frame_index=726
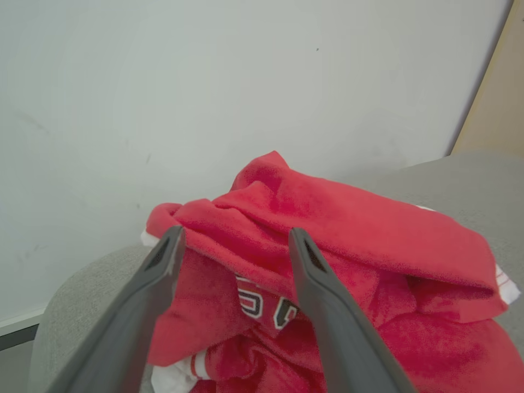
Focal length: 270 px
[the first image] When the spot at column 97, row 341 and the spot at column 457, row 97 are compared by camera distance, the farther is the spot at column 457, row 97.
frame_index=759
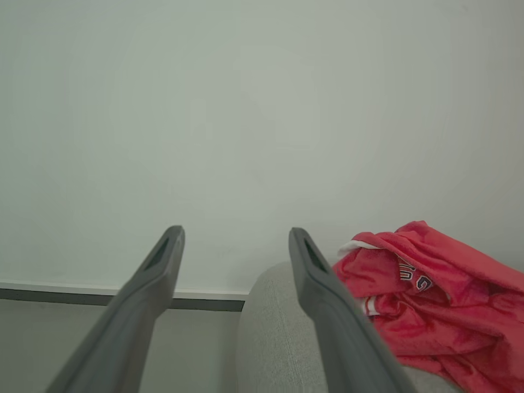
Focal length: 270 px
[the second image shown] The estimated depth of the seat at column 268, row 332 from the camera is 35.1 cm.
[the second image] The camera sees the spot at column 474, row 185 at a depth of 73.9 cm.
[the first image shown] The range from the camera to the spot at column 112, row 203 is 46.0 cm.
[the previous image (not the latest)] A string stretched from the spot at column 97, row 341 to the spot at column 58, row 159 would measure 43.7 cm.
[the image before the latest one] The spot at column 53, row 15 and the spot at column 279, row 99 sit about 38.4 cm from each other.
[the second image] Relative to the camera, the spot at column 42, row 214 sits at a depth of 62.4 cm.
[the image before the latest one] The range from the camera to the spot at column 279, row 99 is 56.2 cm.
